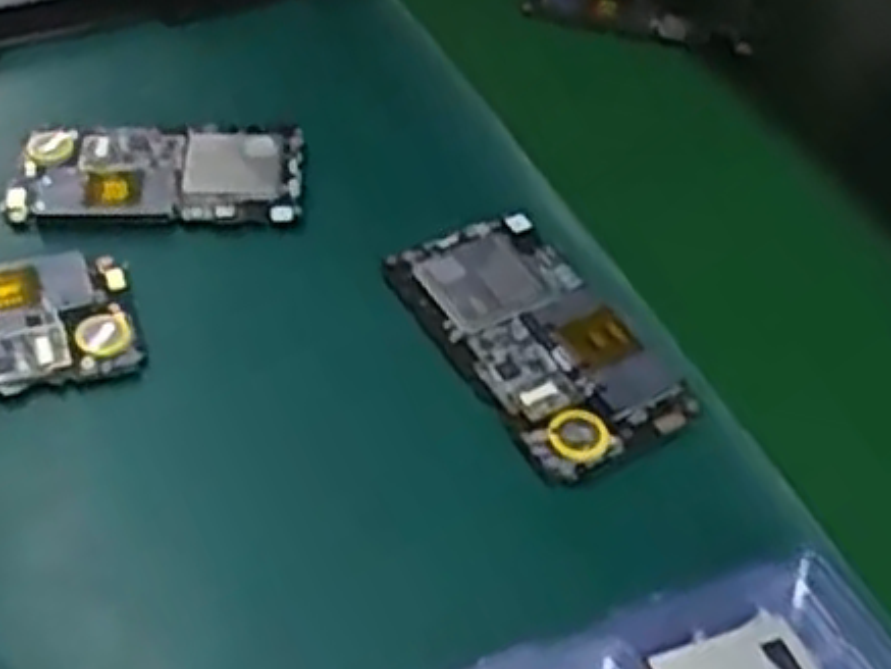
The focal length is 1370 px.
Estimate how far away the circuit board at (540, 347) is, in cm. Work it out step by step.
Opposite edges: (453, 230), (632, 453)
Actual span ≈ 10.8 cm
Span in pixels = √((632 - 453)² + (453 - 230)²) = 286 px
Distance = focal length × actual span / span in pixels = 1370 × 10.8 / 286 = 51.7 cm
